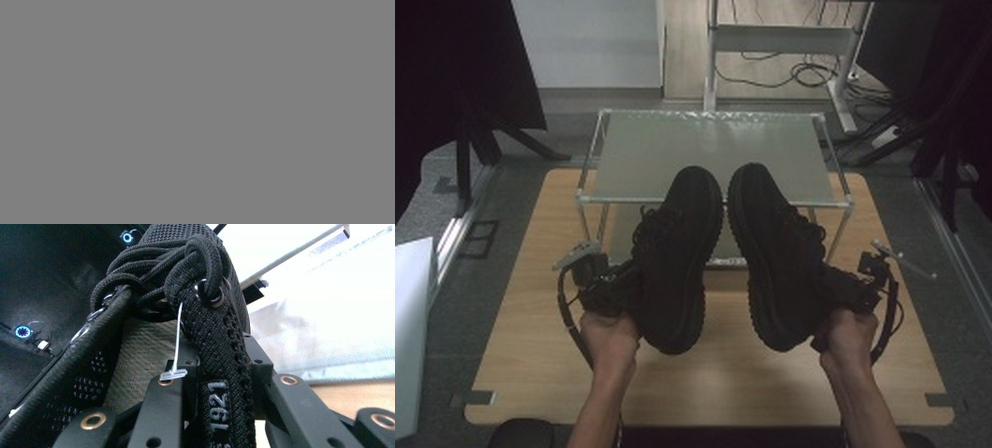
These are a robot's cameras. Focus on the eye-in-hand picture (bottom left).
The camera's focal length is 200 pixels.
In this image, the depth of pixel (306, 339) is roughly 14 in.
The camera is separated from pixel (118, 235) by 44 in.
The depth of pixel (41, 301) is 43 in.
Pixel (118, 235) lies at a distance from pixel (41, 301) of about 21 in.
